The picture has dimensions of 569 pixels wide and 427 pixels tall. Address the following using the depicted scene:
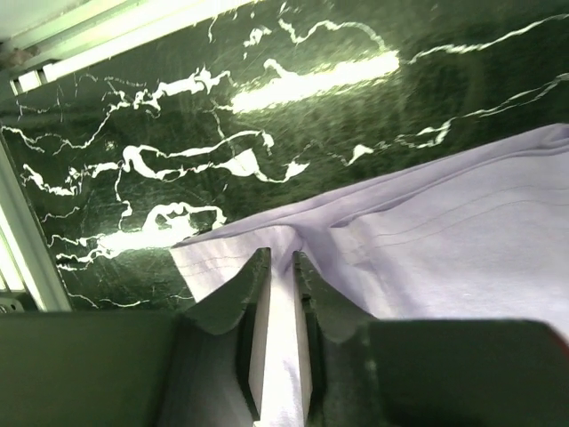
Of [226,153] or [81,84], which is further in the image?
[81,84]

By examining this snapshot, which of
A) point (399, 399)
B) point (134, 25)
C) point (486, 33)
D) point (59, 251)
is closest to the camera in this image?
point (399, 399)

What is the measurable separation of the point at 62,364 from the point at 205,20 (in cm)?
17.7

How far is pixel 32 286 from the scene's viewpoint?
0.305m

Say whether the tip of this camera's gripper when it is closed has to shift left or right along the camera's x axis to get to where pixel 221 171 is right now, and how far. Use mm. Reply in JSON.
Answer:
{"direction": "left", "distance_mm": 34}

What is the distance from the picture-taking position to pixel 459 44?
13.4cm

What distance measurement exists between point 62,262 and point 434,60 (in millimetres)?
297

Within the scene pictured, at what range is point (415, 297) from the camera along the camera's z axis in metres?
0.166

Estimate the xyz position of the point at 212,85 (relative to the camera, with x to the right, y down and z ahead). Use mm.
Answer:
(-38, -68, 178)

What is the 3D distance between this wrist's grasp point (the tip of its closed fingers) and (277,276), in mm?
35

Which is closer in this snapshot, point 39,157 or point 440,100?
point 440,100

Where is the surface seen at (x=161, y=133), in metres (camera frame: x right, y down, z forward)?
(-0.072, -0.048, 0.200)

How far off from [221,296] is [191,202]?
0.407 feet

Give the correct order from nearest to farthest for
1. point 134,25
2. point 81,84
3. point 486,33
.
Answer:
point 486,33 → point 134,25 → point 81,84

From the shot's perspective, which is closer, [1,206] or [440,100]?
[440,100]

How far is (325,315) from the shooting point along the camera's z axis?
0.081 metres

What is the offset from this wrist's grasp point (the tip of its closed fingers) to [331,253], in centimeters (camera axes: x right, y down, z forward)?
(2.5, -0.1, 2.6)

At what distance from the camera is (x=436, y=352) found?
3.2cm

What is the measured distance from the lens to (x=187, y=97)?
0.186m

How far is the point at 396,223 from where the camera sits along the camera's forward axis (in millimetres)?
158

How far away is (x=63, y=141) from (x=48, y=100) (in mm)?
28

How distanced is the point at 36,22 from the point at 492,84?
0.854 feet

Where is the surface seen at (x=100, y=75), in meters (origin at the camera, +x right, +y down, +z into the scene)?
(-0.111, -0.084, 0.205)

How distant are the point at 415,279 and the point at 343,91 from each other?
0.306 ft

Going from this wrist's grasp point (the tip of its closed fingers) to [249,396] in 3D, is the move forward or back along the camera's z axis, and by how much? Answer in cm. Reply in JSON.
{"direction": "back", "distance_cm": 6.9}

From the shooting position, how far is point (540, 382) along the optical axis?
3.0cm

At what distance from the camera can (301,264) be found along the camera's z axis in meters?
0.125
